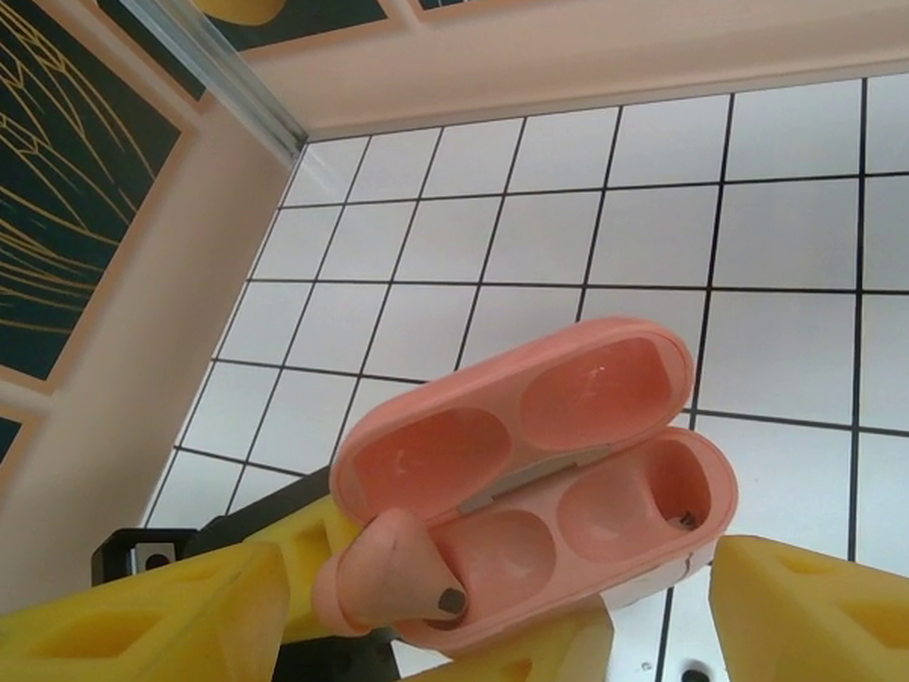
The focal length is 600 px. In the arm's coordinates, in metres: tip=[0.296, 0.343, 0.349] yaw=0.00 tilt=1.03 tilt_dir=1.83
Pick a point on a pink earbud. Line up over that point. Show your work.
Pink earbud: at (397, 570)
Where the gripper would land: (513, 576)
Gap right in the image ≈ -0.013 m
Gap up in the image ≈ 0.000 m
Image right, in the arm's axes = (cos(yaw), sin(yaw)) = (cos(0.00), sin(0.00)) = (1.000, 0.000)
Image up, in the arm's axes = (-sin(yaw), cos(yaw)) = (0.000, 1.000)
Move = gap right · image right + gap up · image up = -0.013 · (1.000, 0.000) + 0.000 · (0.000, 1.000) = (-0.013, 0.000) m
Target = tip + move = (0.296, 0.343) + (-0.013, 0.000) = (0.283, 0.343) m
Distance to move = √((-0.013)² + 0.000²) = 0.013 m
Lined up before moving (within 0.02 m)? 0.013 < 0.02, so yes
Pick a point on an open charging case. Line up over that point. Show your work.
Open charging case: at (598, 392)
Where the gripper would land: (513, 576)
Gap right in the image ≈ 0.019 m
Gap up in the image ≈ 0.026 m
Image right, in the arm's axes = (cos(yaw), sin(yaw)) = (cos(0.00), sin(0.00)) = (1.000, 0.000)
Image up, in the arm's axes = (-sin(yaw), cos(yaw)) = (0.000, 1.000)
Move = gap right · image right + gap up · image up = 0.019 · (1.000, 0.000) + 0.026 · (0.000, 1.000) = (0.019, 0.026) m
Target = tip + move = (0.296, 0.343) + (0.019, 0.026) = (0.315, 0.369) m
Distance to move = √(0.019² + 0.026²) = 0.032 m
Lined up before moving (within 0.02 m)? 0.032 ≥ 0.02, so no
